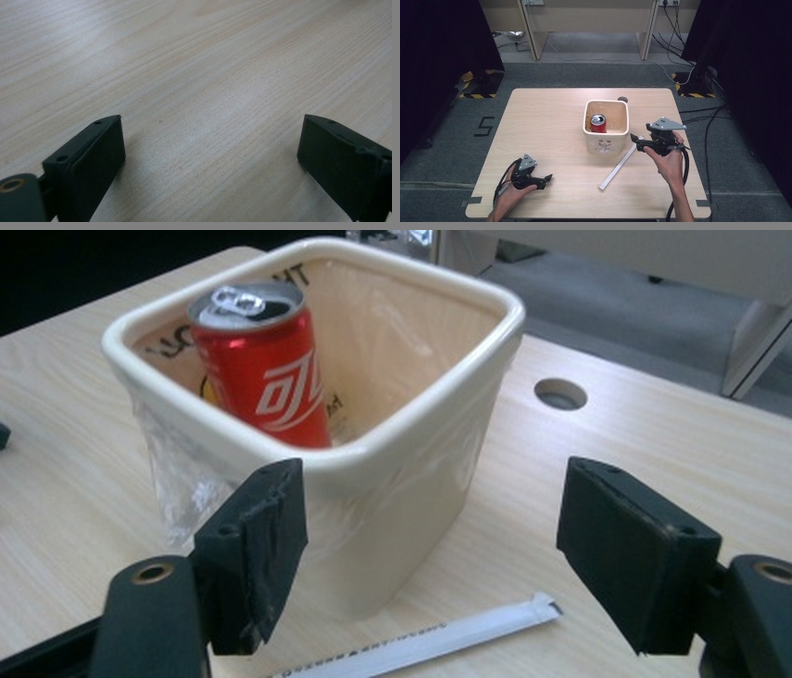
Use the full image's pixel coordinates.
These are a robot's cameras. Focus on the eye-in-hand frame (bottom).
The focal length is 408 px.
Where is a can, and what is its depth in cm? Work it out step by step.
Location: (266, 371)
Endpoints: (207, 376), (316, 360)
Apparent size = √((316 - 207)² + (376 - 360)²) = 110 px
True size ≈ 5.2 cm
Depth = focal length × true size / apparent size = 408 × 5.2 / 110 = 19.3 cm
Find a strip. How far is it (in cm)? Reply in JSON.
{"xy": [439, 639], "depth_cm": 23.3}
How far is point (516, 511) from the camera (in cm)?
29.8
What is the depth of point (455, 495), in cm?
25.7
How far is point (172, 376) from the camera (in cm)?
21.8
